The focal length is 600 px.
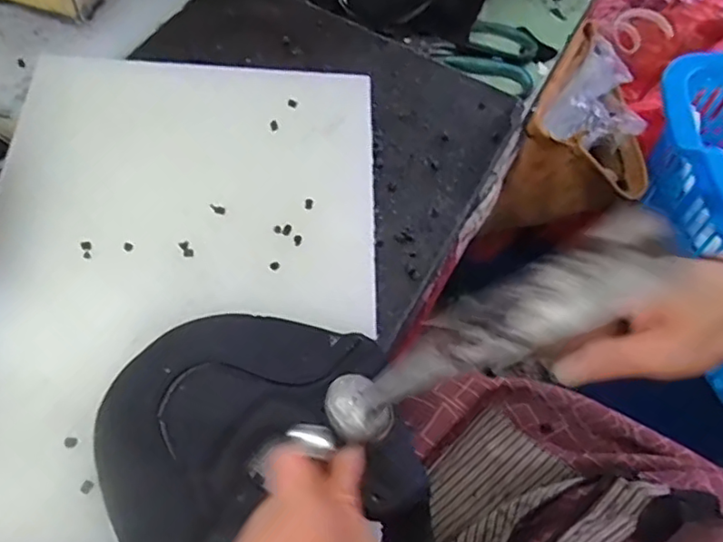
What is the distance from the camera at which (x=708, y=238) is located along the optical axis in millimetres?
649

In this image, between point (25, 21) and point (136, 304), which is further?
point (25, 21)

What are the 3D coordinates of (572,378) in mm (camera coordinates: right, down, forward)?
(99, 50, 291)

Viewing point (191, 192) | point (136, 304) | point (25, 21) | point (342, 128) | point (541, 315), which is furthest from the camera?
point (25, 21)

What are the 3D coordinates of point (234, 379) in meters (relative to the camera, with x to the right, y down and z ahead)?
(-0.069, 0.060, 0.325)

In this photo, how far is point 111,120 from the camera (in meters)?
0.421

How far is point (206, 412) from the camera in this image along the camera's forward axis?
12.36 inches

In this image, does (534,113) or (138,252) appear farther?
(534,113)

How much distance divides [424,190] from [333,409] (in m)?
0.233

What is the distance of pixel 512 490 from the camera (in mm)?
448

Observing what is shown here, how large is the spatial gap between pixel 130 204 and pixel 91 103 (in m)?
0.097

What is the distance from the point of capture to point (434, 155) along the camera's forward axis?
0.465 metres

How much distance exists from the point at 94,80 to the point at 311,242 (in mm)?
213

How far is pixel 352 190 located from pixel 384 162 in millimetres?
54

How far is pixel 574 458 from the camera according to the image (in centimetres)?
45.6

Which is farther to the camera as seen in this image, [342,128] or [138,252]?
[342,128]

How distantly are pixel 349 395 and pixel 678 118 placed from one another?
21.16 inches

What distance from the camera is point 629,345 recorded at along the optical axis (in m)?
0.286

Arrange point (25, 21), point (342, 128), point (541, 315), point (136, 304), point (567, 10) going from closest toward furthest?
point (541, 315) < point (136, 304) < point (342, 128) < point (25, 21) < point (567, 10)

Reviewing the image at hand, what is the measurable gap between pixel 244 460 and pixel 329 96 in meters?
0.271

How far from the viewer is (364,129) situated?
44.5 centimetres

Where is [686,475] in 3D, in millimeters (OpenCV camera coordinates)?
(225, 142, 436)

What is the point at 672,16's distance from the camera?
812mm
